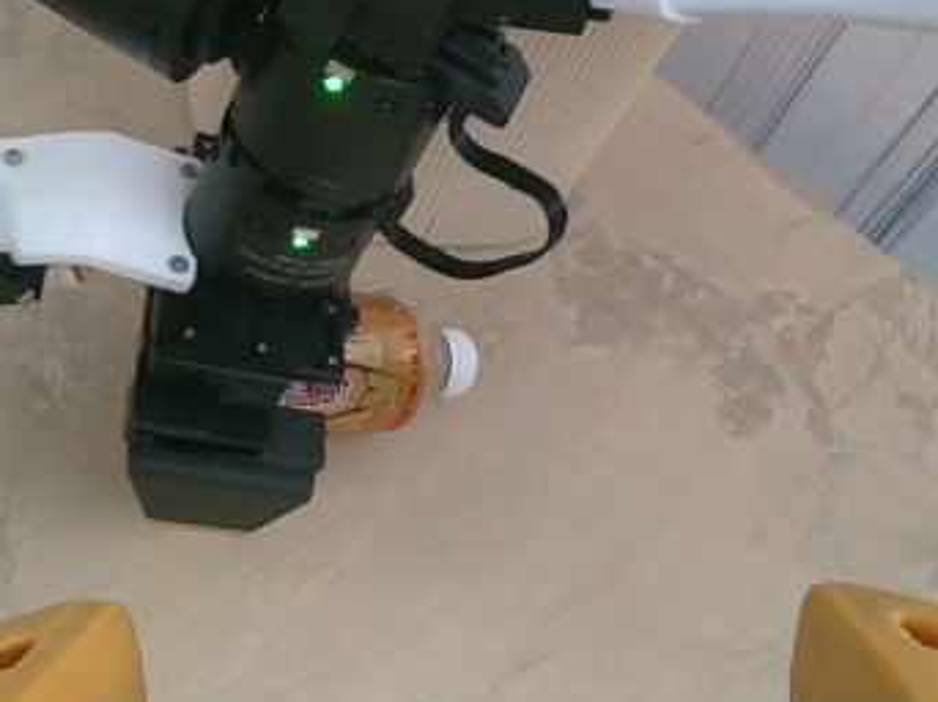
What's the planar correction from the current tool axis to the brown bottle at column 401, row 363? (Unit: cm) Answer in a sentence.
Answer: To line the gripper up with the brown bottle at column 401, row 363 in its own frame, it should move 2.2 cm to the left and 15.5 cm down.
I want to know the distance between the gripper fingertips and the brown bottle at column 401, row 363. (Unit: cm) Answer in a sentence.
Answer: The brown bottle at column 401, row 363 is located 33.1 cm from the end effector's fingertips.
